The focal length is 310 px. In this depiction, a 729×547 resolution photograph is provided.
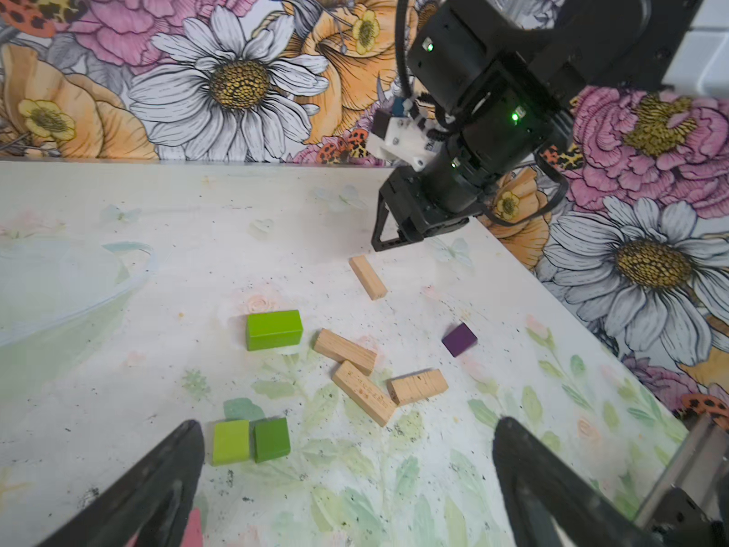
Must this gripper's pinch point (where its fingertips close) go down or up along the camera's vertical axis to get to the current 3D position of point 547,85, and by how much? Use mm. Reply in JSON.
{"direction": "up", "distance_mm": 164}

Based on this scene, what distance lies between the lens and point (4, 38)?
0.359m

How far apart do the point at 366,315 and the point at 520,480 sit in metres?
0.359

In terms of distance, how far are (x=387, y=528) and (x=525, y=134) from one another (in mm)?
335

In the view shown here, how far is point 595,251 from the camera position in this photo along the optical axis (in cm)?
64.1

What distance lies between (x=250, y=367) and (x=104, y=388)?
0.130 meters

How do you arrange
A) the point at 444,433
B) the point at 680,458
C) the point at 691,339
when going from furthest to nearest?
the point at 691,339 → the point at 680,458 → the point at 444,433

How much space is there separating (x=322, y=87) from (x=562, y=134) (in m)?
0.499

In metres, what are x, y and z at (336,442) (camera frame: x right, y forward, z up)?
(-0.030, 0.320, -0.162)

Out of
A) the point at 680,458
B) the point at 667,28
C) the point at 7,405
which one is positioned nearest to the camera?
the point at 667,28

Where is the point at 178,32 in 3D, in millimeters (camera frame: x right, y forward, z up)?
(-280, 437, 338)

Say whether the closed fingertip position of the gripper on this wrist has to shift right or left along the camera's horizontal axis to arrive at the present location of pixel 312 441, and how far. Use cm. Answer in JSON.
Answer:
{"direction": "left", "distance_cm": 4.8}

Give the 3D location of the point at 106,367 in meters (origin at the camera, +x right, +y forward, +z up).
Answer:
(-0.252, 0.291, -0.085)

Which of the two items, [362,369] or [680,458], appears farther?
[680,458]

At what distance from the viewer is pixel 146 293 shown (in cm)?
35.4

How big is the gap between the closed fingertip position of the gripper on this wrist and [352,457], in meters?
0.255

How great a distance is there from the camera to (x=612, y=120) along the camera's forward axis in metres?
0.584

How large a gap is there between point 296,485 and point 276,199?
1.381 ft

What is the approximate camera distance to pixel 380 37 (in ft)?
1.931

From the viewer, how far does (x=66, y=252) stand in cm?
35.2

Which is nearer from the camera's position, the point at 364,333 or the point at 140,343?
the point at 140,343

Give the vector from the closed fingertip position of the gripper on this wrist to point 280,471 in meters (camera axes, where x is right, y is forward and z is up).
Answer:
(-0.074, 0.192, -0.123)

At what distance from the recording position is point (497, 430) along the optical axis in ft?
0.326

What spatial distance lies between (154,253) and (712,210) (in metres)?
0.835

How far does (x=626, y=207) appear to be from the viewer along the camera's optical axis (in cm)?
59.0

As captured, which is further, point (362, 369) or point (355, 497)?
point (362, 369)

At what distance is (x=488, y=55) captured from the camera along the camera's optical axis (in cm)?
22.9
